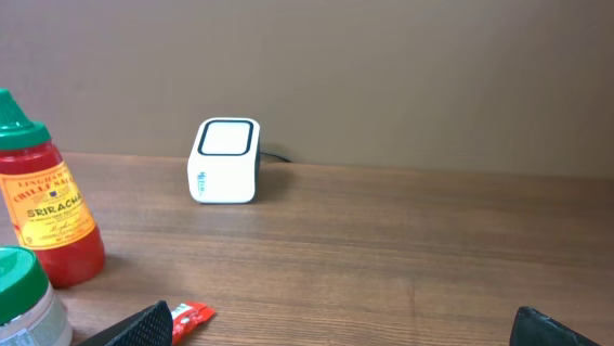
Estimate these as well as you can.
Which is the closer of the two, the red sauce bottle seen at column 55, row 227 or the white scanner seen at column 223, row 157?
the red sauce bottle
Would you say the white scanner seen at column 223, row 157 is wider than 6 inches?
no
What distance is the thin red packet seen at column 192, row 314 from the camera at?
approximately 12.0 inches
